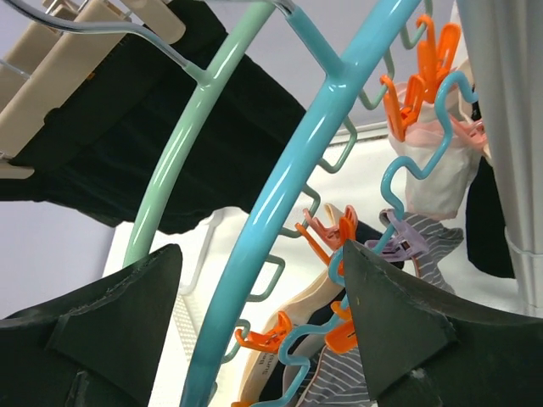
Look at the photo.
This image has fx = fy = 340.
lateral correction for the orange clip at column 402, row 118 = right
finger-to-grey-striped cloth underwear at column 334, row 383 gap (inches) = 7.0
L/R of the black cloth at column 95, row 152 w.r.t. gripper = left
forward reach from the gripper tips to the orange clip at column 402, row 118 (inches) = 5.5
